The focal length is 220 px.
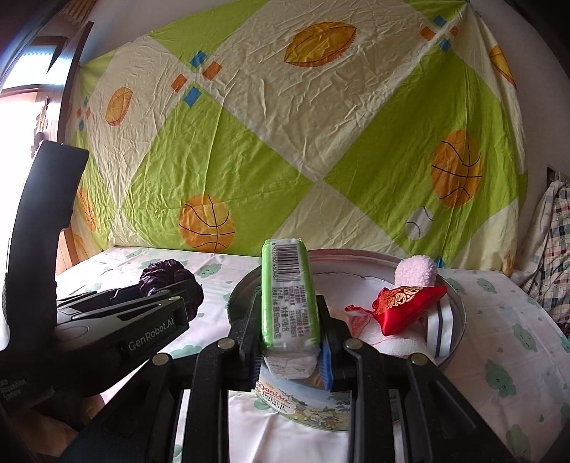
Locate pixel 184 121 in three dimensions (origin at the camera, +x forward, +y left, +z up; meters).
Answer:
(0.385, 0.225, 0.272)

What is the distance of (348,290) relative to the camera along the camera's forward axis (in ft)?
1.11

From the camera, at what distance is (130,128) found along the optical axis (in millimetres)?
410

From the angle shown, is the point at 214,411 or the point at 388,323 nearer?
the point at 214,411

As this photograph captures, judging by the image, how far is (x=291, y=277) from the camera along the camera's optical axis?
10.7 cm

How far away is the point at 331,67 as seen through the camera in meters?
0.30

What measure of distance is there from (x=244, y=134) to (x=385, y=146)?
26.8 centimetres

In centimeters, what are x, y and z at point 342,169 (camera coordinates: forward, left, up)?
(38.1, -10.2, 14.1)

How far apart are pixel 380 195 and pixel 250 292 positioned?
1.000ft

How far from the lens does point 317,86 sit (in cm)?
32.2

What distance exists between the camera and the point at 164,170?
1.421 ft

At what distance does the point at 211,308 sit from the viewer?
315 mm

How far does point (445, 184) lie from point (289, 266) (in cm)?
41.1

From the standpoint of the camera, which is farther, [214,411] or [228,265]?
[228,265]

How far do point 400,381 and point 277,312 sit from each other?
0.06m

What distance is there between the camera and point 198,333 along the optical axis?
0.26 meters

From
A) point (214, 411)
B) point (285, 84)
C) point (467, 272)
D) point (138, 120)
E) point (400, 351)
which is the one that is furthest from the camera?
point (138, 120)

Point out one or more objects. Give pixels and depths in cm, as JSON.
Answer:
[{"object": "red pouch", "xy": [406, 306], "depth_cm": 18.5}, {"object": "pink fluffy ball", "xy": [415, 271], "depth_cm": 25.2}, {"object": "green tissue pack", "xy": [289, 296], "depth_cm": 9.9}, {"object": "sheet", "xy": [285, 125], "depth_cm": 35.9}, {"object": "white cloth", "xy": [392, 347], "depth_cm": 16.7}]
